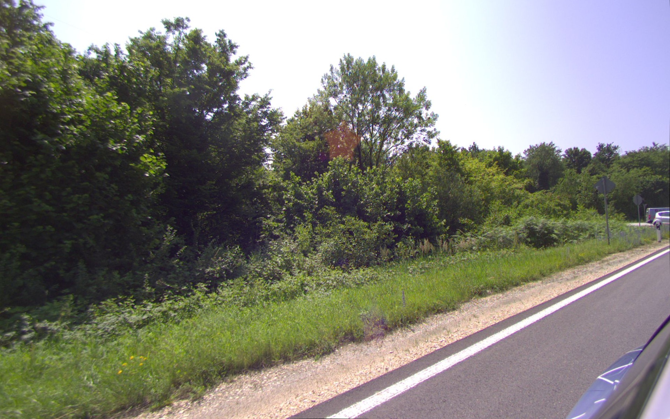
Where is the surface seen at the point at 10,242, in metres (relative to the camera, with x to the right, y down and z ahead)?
(-5.34, 0.60, 5.79)

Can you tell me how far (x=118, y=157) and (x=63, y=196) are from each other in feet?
4.05

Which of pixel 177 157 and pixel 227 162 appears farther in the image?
pixel 227 162

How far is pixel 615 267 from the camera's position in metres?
8.93

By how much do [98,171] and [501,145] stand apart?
34.7 meters

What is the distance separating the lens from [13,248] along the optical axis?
5.64 metres

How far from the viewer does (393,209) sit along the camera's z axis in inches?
518

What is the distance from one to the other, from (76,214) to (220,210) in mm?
5530

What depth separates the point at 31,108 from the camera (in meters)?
6.55

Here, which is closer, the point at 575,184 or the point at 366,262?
the point at 366,262

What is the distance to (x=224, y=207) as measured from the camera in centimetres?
1219

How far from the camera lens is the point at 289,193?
14.9 m

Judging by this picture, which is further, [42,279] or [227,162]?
[227,162]

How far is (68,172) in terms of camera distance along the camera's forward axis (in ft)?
21.9

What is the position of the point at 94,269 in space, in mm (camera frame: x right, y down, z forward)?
(-4514, 1176, 6620)

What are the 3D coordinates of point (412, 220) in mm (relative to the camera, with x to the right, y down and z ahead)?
(3053, 528, 12920)

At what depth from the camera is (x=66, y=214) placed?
6.26 meters

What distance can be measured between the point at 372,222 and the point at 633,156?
8144 centimetres

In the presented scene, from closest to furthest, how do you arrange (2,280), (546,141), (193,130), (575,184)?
1. (2,280)
2. (193,130)
3. (575,184)
4. (546,141)

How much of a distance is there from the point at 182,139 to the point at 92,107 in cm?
535

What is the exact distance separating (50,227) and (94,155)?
1662 mm

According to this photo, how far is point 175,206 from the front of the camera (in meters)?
10.2

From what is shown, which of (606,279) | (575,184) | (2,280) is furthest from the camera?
(575,184)
